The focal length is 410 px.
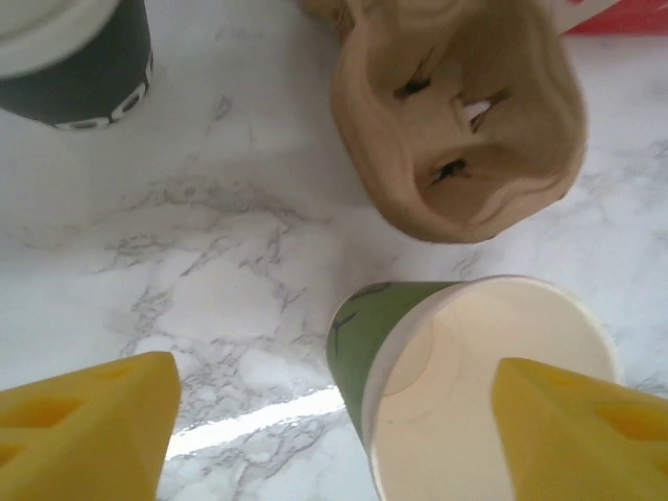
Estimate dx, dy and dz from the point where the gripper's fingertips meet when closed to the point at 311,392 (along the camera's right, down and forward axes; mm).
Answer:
(-12, 47, 123)

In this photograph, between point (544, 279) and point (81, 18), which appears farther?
point (544, 279)

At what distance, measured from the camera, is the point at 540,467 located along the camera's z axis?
7.4 centimetres

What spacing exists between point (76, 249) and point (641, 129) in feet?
1.129

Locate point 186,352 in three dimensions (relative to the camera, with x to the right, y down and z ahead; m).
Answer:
(-0.072, 0.051, 0.202)

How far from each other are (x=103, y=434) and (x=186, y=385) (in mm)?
145

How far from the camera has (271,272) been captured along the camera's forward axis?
211 millimetres

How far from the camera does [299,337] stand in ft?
0.707

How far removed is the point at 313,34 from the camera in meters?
0.213

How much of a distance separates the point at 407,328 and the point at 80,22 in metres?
0.115

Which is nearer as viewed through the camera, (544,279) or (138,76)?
(138,76)

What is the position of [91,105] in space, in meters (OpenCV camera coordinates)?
(-0.086, -0.051, 0.144)

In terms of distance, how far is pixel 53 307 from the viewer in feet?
0.613

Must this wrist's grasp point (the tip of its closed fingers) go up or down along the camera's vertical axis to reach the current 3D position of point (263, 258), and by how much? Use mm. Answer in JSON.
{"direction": "up", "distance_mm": 25}

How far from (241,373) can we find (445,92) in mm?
178

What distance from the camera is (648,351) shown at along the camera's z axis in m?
0.276

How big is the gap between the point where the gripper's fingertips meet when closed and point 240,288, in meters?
0.122

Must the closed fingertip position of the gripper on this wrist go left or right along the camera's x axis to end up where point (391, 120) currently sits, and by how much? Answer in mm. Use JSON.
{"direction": "right", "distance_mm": 23}

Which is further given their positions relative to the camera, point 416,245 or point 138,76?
point 416,245

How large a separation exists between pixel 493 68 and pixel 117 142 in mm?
181

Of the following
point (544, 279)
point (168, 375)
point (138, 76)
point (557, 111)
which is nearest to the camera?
point (168, 375)

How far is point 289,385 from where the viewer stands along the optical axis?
0.705 ft

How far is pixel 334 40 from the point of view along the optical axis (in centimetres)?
21.6

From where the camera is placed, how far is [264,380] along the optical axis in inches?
8.33

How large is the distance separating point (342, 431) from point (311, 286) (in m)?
0.082

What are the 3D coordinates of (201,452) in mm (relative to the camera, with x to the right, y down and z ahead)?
(-66, 103, 205)

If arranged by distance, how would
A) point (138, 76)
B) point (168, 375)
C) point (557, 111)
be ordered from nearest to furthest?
point (168, 375), point (138, 76), point (557, 111)
